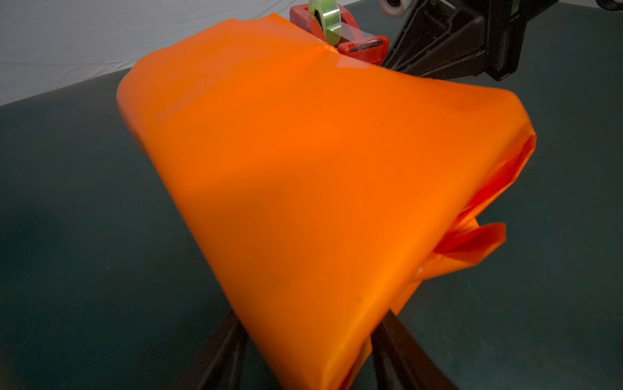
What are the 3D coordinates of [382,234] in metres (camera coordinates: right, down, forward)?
(0.022, 0.012, 0.063)

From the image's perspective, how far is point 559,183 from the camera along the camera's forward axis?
0.162 metres

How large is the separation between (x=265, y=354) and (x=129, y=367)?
0.112 metres

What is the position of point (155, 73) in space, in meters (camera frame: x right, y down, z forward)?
(-0.092, -0.065, 0.131)

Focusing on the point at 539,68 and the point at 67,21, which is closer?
the point at 539,68

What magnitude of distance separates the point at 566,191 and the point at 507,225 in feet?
0.191

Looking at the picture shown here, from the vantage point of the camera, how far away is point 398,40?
17.7 centimetres

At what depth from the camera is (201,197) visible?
78mm

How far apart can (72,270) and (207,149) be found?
0.152 m

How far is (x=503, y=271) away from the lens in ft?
0.422

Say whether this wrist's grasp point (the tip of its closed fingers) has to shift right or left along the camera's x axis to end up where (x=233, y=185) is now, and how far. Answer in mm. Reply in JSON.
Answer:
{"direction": "left", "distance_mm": 26}

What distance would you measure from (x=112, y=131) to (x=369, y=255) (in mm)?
319

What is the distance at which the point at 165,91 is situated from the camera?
4.68 inches

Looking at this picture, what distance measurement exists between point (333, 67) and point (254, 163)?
2.91 inches

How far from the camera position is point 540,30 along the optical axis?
0.324m

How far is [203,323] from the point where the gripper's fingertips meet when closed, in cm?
7.0

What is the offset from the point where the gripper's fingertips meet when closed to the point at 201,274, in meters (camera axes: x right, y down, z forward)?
(-0.069, 0.001, 0.048)

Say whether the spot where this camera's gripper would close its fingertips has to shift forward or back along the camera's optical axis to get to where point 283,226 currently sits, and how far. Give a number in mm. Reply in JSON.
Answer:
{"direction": "back", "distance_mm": 26}

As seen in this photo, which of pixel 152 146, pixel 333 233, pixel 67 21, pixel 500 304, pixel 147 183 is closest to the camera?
pixel 333 233

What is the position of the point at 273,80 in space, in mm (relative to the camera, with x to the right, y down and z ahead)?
(-19, -54, 115)

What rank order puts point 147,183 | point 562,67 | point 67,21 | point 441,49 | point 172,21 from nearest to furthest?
point 441,49 < point 147,183 < point 562,67 < point 67,21 < point 172,21

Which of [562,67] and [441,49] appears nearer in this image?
[441,49]

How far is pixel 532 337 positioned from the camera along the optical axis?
0.358 ft

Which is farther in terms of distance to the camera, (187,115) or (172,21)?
(172,21)

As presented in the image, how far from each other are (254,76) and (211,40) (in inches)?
2.26

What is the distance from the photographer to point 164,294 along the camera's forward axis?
13.6 cm

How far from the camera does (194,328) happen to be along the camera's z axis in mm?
124
